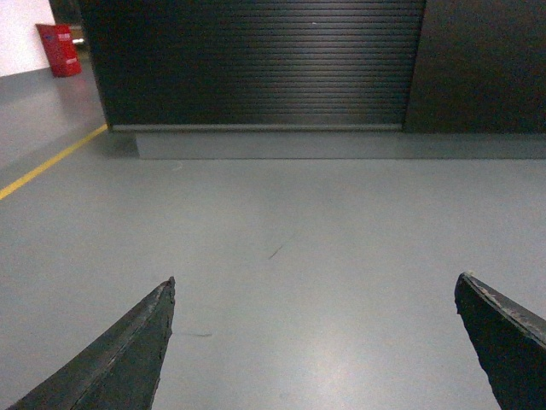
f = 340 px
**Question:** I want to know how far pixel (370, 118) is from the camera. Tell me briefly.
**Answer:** Close to 4.9 ft.

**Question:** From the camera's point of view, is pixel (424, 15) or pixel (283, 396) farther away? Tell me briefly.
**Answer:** pixel (424, 15)

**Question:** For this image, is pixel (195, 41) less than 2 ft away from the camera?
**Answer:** Nope

